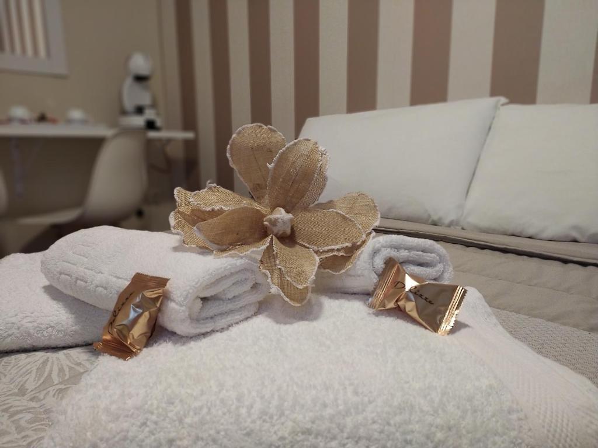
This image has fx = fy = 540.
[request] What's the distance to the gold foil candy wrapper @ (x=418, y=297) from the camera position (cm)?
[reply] 41.0 cm
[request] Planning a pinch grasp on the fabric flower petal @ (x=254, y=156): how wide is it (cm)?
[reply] 4.3 cm
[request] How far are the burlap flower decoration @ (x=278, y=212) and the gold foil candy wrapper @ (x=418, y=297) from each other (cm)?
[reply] 13.1 cm
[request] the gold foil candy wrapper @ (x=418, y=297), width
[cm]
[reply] 3.0 cm
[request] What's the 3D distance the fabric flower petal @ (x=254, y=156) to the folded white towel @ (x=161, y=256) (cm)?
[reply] 12.0 cm
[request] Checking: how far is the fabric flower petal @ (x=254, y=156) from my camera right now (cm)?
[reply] 47.8 cm
